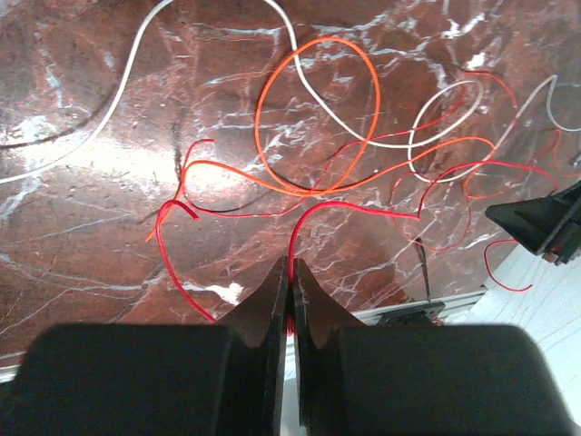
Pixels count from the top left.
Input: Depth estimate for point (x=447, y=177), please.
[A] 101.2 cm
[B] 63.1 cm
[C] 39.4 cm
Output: [C]
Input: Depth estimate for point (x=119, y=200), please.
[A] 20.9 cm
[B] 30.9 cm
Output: [A]
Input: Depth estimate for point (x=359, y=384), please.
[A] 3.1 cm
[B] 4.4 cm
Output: [A]
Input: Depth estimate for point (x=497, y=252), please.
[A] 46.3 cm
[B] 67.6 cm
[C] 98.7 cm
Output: [B]
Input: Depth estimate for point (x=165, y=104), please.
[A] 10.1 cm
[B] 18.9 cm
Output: [B]
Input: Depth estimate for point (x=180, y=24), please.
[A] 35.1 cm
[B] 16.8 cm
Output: [B]
